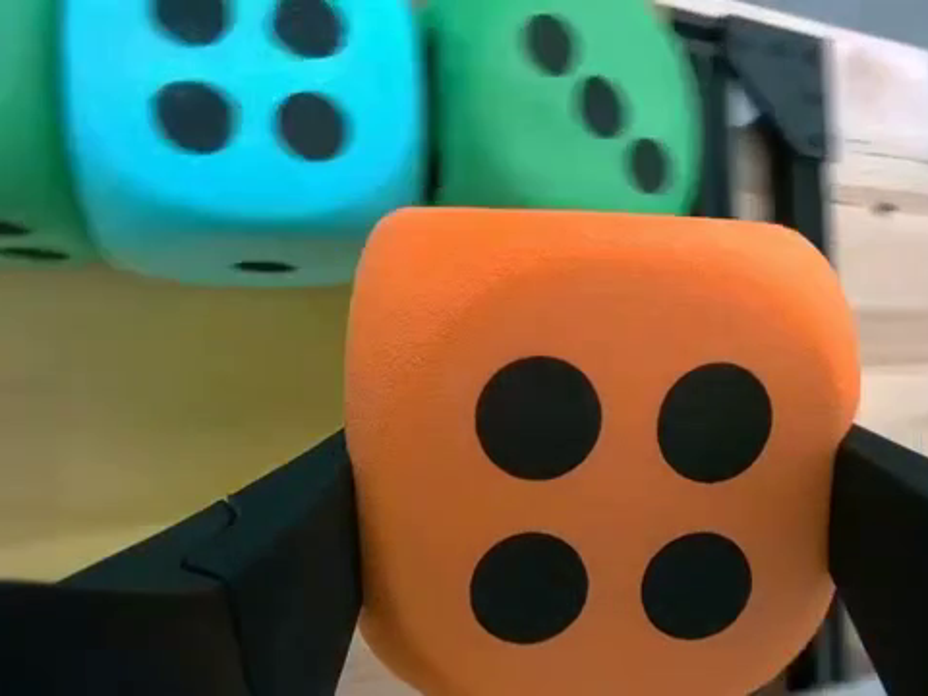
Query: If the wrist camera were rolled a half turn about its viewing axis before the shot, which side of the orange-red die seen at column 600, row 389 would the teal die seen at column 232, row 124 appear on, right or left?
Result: right
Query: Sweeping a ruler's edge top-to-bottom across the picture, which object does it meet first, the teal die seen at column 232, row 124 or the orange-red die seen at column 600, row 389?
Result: the teal die
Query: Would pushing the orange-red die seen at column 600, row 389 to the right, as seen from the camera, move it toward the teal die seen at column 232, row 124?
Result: no
